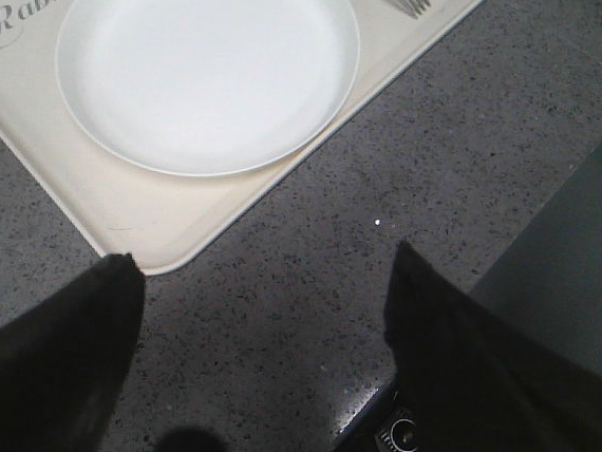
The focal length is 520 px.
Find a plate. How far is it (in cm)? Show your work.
Pixel: (206, 58)
Opposite edges: (56, 60), (358, 60)
Size in pixels = 358 - 56 = 302 px
Physical size: about 18.3 cm
Distance = focal length * physical size / size in pixels = 520 * 18.3 / 302 = 31.5 cm
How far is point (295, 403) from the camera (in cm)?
24.9
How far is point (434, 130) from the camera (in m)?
0.31
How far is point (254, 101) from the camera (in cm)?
32.0
